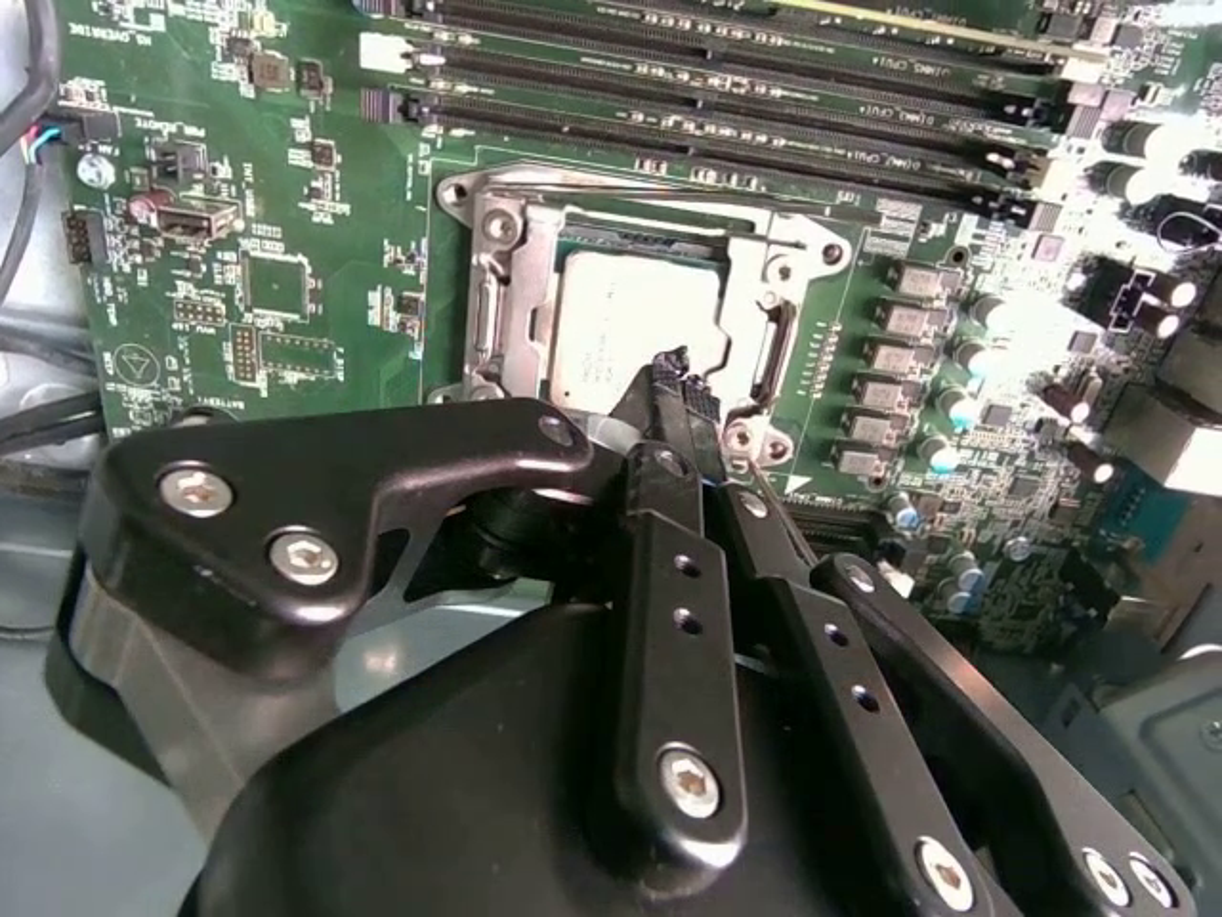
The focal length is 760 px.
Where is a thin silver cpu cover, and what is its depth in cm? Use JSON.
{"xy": [795, 266], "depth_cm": 18.5}
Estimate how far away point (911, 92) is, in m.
0.170
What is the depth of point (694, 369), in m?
0.196
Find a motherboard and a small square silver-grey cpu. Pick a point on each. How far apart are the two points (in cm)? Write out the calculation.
Motherboard: pixel (289, 174), depth ≈ 18.2 cm
Small square silver-grey cpu: pixel (623, 335), depth ≈ 19.1 cm
Offset across the image ≈ 9.0 cm
Depth offset = 19.1 - 18.2 = 0.9 cm
Distance = √(offset across the image² + depth offset²) = √(9.0² + 0.9²) = 9.0 cm
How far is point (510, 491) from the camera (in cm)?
10.6
